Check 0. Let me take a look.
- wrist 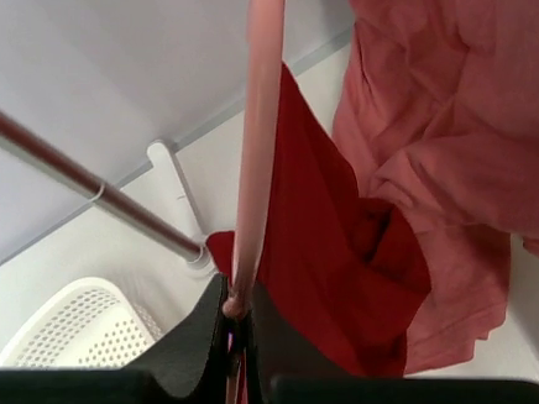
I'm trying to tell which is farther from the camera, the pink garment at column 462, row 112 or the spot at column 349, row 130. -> the spot at column 349, row 130
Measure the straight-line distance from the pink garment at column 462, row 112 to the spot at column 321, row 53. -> 9.1 inches
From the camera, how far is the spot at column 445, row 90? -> 21.3 inches
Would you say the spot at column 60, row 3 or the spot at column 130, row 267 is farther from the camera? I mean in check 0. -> the spot at column 130, row 267
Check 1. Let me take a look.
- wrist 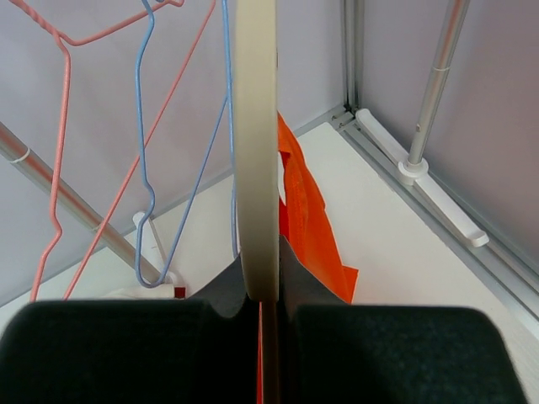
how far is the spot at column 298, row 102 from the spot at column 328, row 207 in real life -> 9.6 inches
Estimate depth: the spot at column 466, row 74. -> 18.4 inches
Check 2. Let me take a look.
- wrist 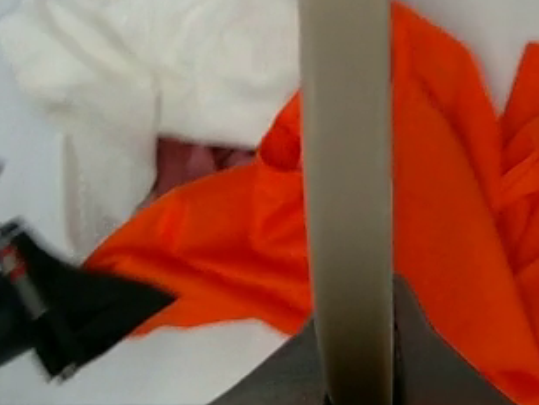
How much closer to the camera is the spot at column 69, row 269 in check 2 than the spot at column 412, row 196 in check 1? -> 5.4 inches
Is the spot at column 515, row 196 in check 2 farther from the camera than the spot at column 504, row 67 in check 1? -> yes
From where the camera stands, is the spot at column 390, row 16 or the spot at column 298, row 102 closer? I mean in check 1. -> the spot at column 390, row 16
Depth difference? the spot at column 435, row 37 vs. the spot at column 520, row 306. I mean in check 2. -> 3.5 inches
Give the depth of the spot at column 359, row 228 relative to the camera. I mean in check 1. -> 23.8 inches
